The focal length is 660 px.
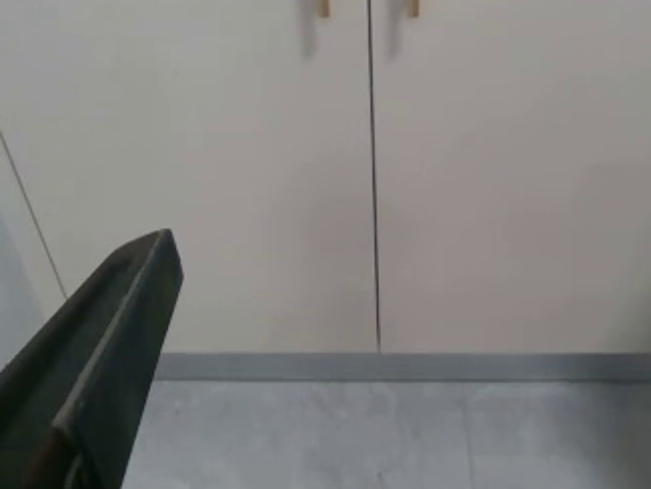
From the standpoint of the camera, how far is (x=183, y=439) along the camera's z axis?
0.965m

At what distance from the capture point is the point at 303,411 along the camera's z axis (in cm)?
99.6

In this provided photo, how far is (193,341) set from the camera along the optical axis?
3.054 ft

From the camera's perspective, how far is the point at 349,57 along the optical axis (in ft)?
2.222

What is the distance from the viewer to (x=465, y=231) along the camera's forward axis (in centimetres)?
79.4

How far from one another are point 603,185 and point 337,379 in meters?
0.513

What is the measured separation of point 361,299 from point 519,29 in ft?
1.293

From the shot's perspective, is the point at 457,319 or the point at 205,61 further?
the point at 457,319

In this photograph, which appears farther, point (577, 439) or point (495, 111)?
point (577, 439)

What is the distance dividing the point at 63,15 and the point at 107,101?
93 millimetres

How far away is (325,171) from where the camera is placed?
0.759 m

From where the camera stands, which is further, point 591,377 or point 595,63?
point 591,377

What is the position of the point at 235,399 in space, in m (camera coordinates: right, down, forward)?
(-0.140, 0.245, 1.026)

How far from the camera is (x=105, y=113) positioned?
0.733 m

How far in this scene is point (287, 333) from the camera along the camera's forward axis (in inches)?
36.00

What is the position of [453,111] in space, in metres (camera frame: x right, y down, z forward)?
(0.139, -0.143, 0.702)

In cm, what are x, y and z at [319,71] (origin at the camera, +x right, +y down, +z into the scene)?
(-0.5, -18.0, 68.8)

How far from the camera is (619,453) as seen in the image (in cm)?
87.8

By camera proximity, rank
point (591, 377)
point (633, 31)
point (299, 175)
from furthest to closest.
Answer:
point (591, 377)
point (299, 175)
point (633, 31)

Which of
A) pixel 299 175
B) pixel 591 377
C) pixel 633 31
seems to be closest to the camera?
pixel 633 31

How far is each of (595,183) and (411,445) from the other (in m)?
0.451

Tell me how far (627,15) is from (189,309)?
0.633 metres

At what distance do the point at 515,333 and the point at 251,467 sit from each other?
418 millimetres
